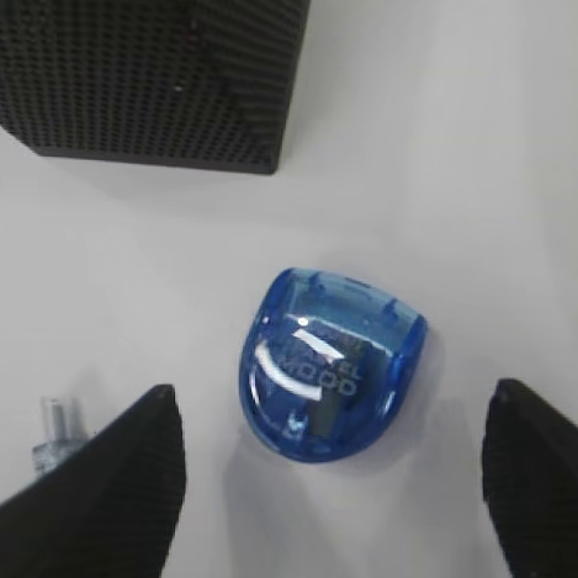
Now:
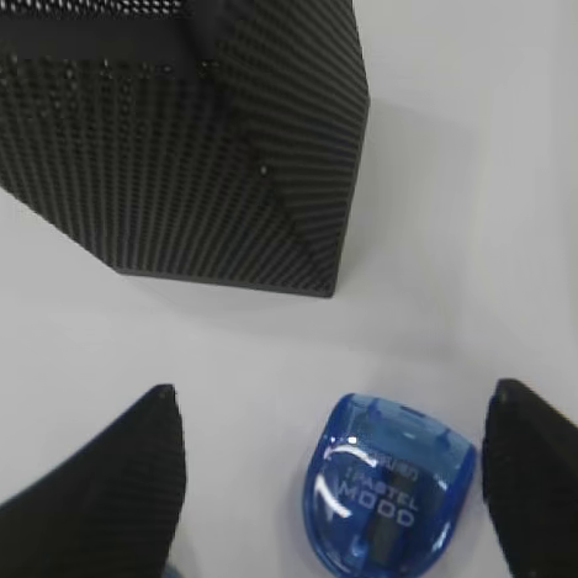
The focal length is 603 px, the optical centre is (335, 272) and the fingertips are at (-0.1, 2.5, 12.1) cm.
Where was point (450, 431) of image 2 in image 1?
[397, 302]
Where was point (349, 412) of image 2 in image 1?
[289, 287]
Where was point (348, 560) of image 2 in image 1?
[286, 434]
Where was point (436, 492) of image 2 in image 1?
[381, 360]
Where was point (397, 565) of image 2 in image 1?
[340, 435]
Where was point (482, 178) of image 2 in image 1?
[440, 40]
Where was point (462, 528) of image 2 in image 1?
[411, 395]
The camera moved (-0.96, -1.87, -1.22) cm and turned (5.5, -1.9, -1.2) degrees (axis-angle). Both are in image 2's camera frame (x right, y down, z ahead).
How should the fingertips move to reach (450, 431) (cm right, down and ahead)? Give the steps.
Match in image 1: (397, 302)
Lens distortion: small
Without the rotation = (397, 302) rotated by (-5.5, 1.9, 1.2) degrees = (417, 362)
Disparity in y = 362 - 431 = -69 px
Pixels from centre = 362 - 272 = 90 px
Depth = (focal length * move down - pixels from centre * move ahead) / disparity = (603 * (-1.87) - 90 * (-1.22)) / (-69) = (-1127.61 - (-109.8)) / (-69) = -1017.81 / (-69) = 14.8 cm
Right of the camera = (x - centre x) * depth / focal length = (450 - 335) * 14.8 / 603 = 2.8 cm
Down from the camera = (y - centre y) * depth / focal length = (431 - 272) * 14.8 / 603 = 3.9 cm
Offset = (right, down, depth) - fingertips = (2.8, 3.9, 14.8) - (-0.1, 2.5, 12.1) = (2.9, 1.4, 2.7) cm
If I closed now, would that point be between the fingertips? no
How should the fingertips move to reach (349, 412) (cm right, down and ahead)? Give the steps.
Match in image 1: (289, 287)
Lens distortion: small
Without the rotation = (289, 287) rotated by (-5.5, 1.9, 1.2) degrees = (308, 344)
Disparity in y = 344 - 412 = -68 px
Pixels from centre = 344 - 272 = 72 px
Depth = (focal length * move down - pixels from centre * move ahead) / disparity = (603 * (-1.87) - 72 * (-1.22)) / (-68) = (-1127.61 - (-87.84)) / (-68) = -1039.77 / (-68) = 15.3 cm
Right of the camera = (x - centre x) * depth / focal length = (349 - 335) * 15.3 / 603 = 0.4 cm
Down from the camera = (y - centre y) * depth / focal length = (412 - 272) * 15.3 / 603 = 3.6 cm
Offset = (right, down, depth) - fingertips = (0.4, 3.6, 15.3) - (-0.1, 2.5, 12.1) = (0.5, 1.1, 3.2) cm
If I closed now, would that point be between the fingertips? no
